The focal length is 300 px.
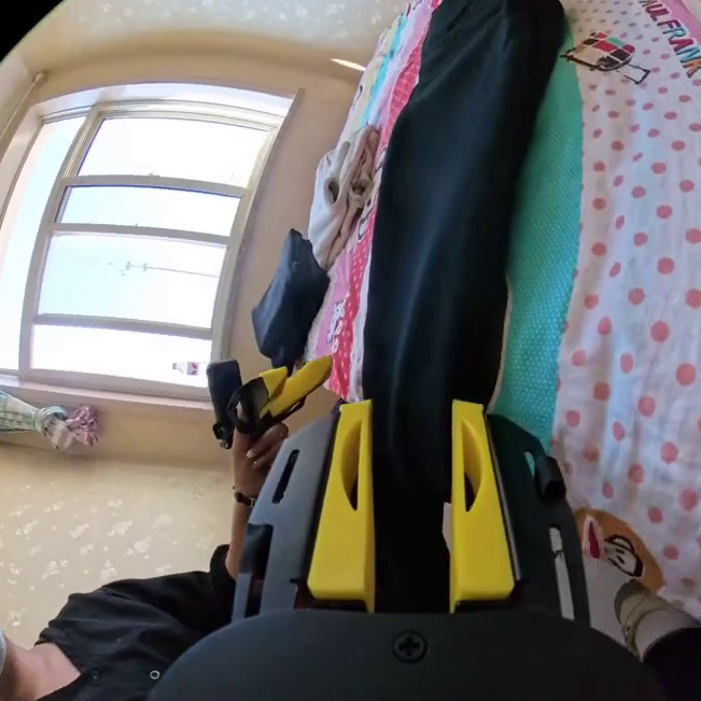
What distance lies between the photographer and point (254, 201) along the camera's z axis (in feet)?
4.687

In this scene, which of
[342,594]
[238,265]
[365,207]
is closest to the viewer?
[342,594]

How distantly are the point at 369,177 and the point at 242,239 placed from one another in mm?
1050

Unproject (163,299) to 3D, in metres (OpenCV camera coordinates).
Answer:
(-1.045, -0.317, 1.546)

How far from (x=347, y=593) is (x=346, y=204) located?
61.7cm

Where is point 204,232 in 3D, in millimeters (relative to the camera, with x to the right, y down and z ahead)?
(-832, -682, 1584)

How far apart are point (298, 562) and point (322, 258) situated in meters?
0.710

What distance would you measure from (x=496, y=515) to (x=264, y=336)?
0.770m

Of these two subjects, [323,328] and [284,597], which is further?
[323,328]

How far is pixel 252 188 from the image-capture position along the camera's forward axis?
1546mm

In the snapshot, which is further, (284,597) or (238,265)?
(238,265)

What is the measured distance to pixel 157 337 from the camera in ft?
5.078

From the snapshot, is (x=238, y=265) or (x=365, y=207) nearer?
(x=365, y=207)

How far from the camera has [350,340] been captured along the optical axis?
425mm

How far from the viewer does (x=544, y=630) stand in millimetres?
29

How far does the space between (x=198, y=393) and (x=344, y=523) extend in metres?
1.730

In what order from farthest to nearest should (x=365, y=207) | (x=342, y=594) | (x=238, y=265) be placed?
(x=238, y=265), (x=365, y=207), (x=342, y=594)

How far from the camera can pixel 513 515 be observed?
60 mm

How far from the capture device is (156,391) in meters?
1.514

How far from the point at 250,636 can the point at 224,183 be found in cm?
200.5

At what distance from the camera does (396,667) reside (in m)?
0.031

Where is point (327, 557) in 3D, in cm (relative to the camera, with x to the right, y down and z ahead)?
(-0.7, 4.7, 5.9)

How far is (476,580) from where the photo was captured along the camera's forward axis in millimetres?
48
